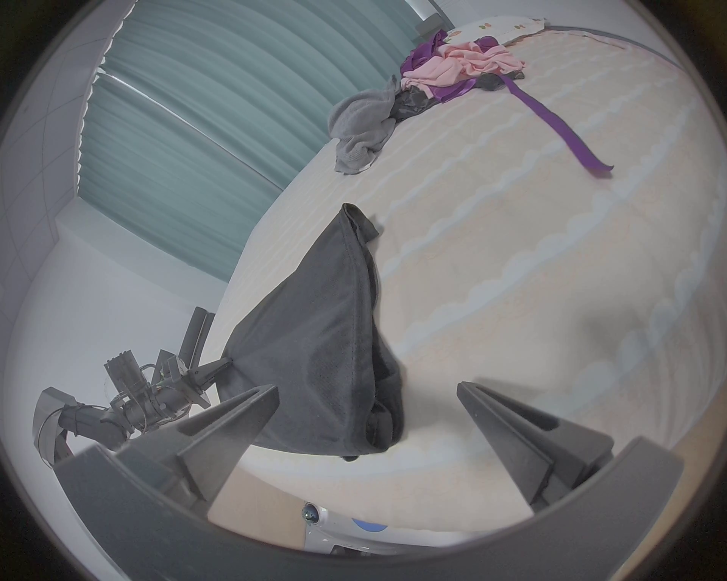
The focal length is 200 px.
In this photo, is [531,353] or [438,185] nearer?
[531,353]

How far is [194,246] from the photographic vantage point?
182.7 cm

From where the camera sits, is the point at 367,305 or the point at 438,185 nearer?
the point at 367,305

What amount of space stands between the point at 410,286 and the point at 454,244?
49mm

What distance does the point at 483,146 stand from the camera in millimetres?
162

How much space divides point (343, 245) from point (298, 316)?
88 millimetres

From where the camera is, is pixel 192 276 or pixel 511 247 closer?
pixel 511 247

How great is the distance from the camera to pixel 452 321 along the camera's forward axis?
12.0cm

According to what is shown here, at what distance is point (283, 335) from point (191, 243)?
2535 millimetres

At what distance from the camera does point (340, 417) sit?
0.116m

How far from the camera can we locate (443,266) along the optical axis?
5.64 inches

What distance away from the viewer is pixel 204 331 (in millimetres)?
1894

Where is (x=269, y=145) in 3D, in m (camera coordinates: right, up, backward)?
(-0.733, 1.128, -1.222)

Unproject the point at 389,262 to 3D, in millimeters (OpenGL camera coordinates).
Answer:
(25, 27, -186)

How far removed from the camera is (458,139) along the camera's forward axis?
0.196m

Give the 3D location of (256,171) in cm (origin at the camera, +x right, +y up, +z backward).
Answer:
(-89.0, 99.6, -136.7)

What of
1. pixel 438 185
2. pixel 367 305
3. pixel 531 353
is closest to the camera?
pixel 531 353

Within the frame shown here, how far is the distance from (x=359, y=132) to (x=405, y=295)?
35.5cm

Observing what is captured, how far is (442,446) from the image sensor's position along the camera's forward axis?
0.088 meters

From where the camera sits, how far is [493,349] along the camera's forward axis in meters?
0.096

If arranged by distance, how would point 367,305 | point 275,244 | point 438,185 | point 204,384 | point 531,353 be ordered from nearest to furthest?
point 531,353 < point 367,305 < point 438,185 < point 204,384 < point 275,244

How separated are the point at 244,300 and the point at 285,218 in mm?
303

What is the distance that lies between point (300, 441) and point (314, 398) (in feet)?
0.140
